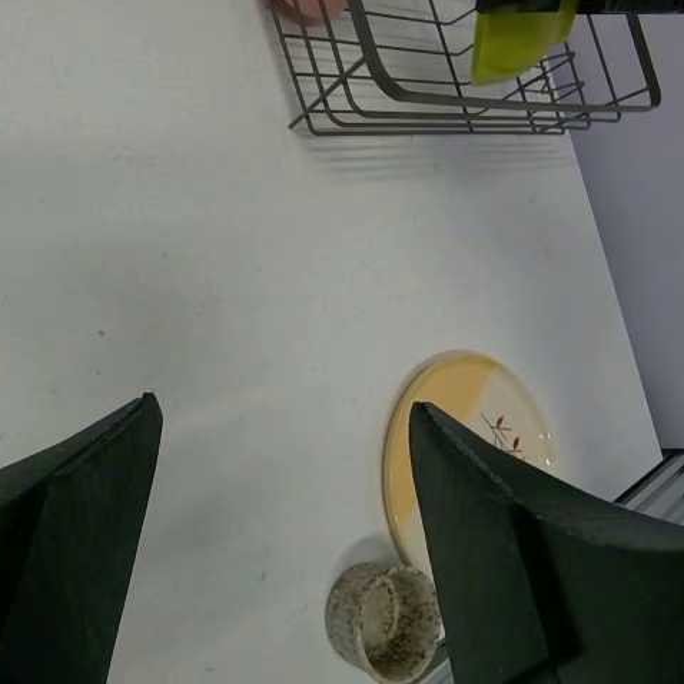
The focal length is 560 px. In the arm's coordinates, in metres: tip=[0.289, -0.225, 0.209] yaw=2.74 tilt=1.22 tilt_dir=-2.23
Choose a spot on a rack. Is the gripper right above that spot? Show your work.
Rack: pixel (379, 69)
Going straight down, the gripper lands at: (90, 449)
Gap right in the picture ≈ 0.110 m
Gap up in the picture ≈ 0.219 m
Picture right, in the arm's axes = (cos(yaw), sin(yaw)) = (cos(2.74), sin(2.74)) = (-0.920, 0.391)
Picture up, in the arm's axes = (-sin(yaw), cos(yaw)) = (-0.391, -0.920)
Move = gap right · picture right + gap up · picture up = 0.110 · (-0.920, 0.391) + 0.219 · (-0.391, -0.920) = (-0.187, -0.158) m
Target = tip + move = (0.289, -0.225) + (-0.187, -0.158) = (0.102, -0.383) m
Distance to move = √((-0.187)² + (-0.158)²) = 0.245 m
Lined up (within 0.02 m)? 0.245 ≥ 0.02, so no
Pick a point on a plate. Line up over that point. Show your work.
Plate: pixel (468, 384)
Going straight down, the gripper lands at: (90, 449)
Gap right in the picture ≈ 0.305 m
Gap up in the picture ≈ 0.070 m
Picture right, in the arm's axes = (cos(yaw), sin(yaw)) = (cos(2.74), sin(2.74)) = (-0.920, 0.391)
Picture up, in the arm's axes = (-sin(yaw), cos(yaw)) = (-0.391, -0.920)
Move = gap right · picture right + gap up · picture up = 0.305 · (-0.920, 0.391) + 0.070 · (-0.391, -0.920) = (-0.308, 0.055) m
Target = tip + move = (0.289, -0.225) + (-0.308, 0.055) = (-0.019, -0.170) m
Distance to move = √((-0.308)² + 0.055²) = 0.313 m
Lined up before the move (within 0.02 m)? 0.313 ≥ 0.02, so no
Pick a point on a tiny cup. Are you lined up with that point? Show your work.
Tiny cup: pixel (382, 606)
Going straight down, the gripper lands at: (90, 449)
Gap right in the picture ≈ 0.207 m
Gap up in the picture ≈ -0.099 m
Picture right, in the arm's axes = (cos(yaw), sin(yaw)) = (cos(2.74), sin(2.74)) = (-0.920, 0.391)
Picture up, in the arm's axes = (-sin(yaw), cos(yaw)) = (-0.391, -0.920)
Move = gap right · picture right + gap up · picture up = 0.207 · (-0.920, 0.391) + (-0.099) · (-0.391, -0.920) = (-0.152, 0.172) m
Target = tip + move = (0.289, -0.225) + (-0.152, 0.172) = (0.137, -0.053) m
Distance to move = √((-0.152)² + 0.172²) = 0.230 m
Lined up (within 0.02 m)? 0.230 ≥ 0.02, so no
